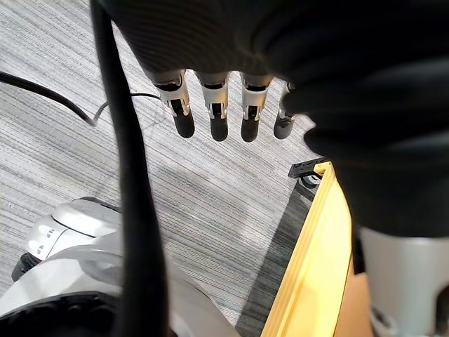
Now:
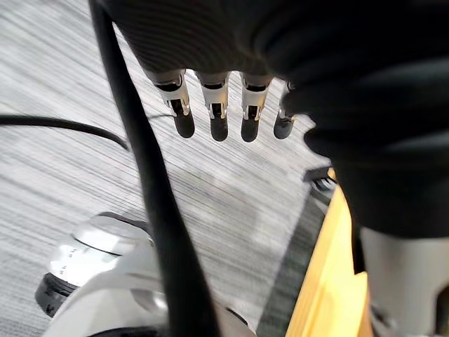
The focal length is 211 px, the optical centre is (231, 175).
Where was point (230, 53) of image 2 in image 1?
on the gripper
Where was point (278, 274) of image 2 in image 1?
[261, 267]
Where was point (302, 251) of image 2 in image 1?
[285, 245]
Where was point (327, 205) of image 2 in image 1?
[311, 200]
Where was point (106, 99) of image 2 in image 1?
[92, 82]
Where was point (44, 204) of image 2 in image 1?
[23, 186]
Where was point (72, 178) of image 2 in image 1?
[53, 161]
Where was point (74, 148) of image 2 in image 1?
[57, 130]
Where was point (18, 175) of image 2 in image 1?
out of view
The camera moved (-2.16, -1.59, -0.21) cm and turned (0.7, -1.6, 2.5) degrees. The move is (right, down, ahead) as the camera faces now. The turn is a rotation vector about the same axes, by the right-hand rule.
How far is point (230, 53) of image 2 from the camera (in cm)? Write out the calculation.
Match in image 1: it moves with the camera, so can't triangulate
Depth ≈ 7.9 cm
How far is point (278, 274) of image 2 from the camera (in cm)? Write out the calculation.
Match in image 1: (261, 267)
Lens distortion: small
Without the rotation = (261, 267) rotated by (-0.7, 1.6, -2.5) degrees = (271, 269)
Shift in x = 271 − 278 = -7 px, too small to triangulate
Depth ≈ 68.6 cm
